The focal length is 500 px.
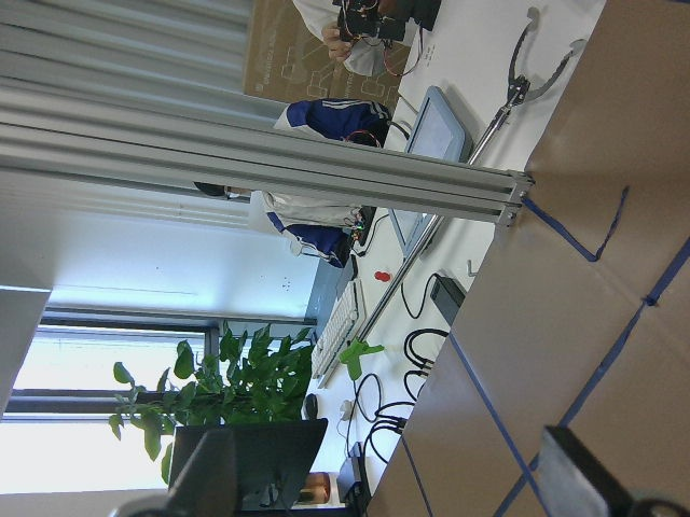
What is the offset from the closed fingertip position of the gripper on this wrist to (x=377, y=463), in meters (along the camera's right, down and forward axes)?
(0.054, 0.387, 0.926)

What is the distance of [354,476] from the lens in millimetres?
1222

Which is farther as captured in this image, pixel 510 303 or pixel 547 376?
pixel 510 303

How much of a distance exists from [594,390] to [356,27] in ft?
3.154

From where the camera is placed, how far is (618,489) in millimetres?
111

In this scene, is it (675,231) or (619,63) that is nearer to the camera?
(675,231)

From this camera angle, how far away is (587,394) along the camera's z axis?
19.79 inches

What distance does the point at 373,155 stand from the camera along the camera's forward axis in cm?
54.1

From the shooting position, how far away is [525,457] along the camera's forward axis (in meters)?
0.577

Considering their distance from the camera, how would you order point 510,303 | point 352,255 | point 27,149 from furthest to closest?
point 352,255 → point 510,303 → point 27,149

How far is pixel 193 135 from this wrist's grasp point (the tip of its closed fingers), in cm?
40.4

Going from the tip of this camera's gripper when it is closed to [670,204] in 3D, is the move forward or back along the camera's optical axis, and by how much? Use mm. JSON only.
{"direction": "forward", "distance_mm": 274}

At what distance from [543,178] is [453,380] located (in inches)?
12.59

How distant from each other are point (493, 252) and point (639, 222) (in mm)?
223

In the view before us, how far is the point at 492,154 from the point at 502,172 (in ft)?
0.784

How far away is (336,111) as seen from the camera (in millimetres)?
1527

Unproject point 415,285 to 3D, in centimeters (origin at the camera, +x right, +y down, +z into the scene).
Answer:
(14.2, 5.7, 104.6)

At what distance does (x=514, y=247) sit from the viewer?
63.0 centimetres

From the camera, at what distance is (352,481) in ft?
4.046

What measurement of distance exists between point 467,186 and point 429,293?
1.388 ft

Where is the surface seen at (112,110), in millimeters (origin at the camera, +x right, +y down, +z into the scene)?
(-217, -137, 464)

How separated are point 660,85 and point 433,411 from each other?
0.537 meters

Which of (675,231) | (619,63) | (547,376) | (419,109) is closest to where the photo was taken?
(675,231)

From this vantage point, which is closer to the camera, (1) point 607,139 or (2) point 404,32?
(1) point 607,139

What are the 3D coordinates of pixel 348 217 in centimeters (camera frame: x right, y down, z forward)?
(0.5, -14.1, 170.6)

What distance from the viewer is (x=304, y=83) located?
2873 mm

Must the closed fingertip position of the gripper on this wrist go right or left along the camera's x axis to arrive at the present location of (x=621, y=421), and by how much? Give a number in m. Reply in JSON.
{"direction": "right", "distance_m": 0.241}
